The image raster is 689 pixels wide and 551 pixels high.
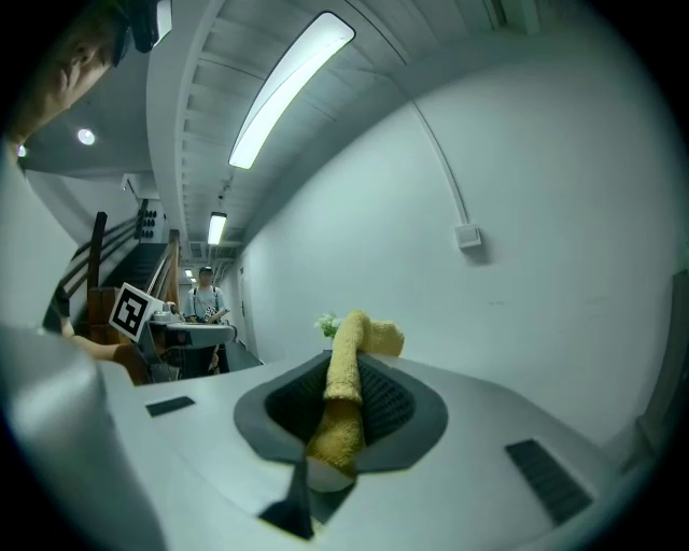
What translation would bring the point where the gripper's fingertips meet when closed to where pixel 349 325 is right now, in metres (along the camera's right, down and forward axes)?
(0.010, -0.015, 0.008)

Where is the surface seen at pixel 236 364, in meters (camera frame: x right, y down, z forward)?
(-2.008, 1.685, 2.434)

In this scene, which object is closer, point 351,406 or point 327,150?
point 351,406

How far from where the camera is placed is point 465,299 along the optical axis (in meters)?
0.557

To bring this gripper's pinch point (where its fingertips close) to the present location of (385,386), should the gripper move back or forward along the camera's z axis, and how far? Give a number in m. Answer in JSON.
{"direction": "back", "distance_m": 0.035}

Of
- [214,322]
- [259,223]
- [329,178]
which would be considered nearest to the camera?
[329,178]

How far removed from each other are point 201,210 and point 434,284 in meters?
2.912

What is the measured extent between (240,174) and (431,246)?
6.440 ft

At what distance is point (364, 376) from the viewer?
8.9 centimetres

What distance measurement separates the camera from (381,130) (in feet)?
2.519

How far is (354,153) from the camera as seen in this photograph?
91.5 centimetres

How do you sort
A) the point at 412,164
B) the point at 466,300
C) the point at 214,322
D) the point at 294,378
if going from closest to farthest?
1. the point at 294,378
2. the point at 466,300
3. the point at 412,164
4. the point at 214,322

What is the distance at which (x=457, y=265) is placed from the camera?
58.0 centimetres

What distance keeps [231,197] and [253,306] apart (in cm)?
170.7

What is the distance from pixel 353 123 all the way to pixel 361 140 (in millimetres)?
215

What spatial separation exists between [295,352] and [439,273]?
149.5 centimetres

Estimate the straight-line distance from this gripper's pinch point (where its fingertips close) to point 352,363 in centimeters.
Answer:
1.7

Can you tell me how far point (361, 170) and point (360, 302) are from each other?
798mm

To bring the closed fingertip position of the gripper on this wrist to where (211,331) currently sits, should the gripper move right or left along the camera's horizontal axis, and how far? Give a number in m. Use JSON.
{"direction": "left", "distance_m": 0.192}

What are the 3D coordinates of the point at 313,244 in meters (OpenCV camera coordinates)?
(-0.242, -0.219, 1.229)

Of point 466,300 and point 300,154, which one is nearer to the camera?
point 466,300

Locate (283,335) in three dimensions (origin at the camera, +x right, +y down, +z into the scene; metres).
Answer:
(-0.685, 0.693, 1.680)

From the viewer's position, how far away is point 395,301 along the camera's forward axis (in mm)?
776

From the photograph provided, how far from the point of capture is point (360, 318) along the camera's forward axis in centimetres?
11.9

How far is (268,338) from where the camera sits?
206.1 cm

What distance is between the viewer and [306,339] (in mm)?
1352
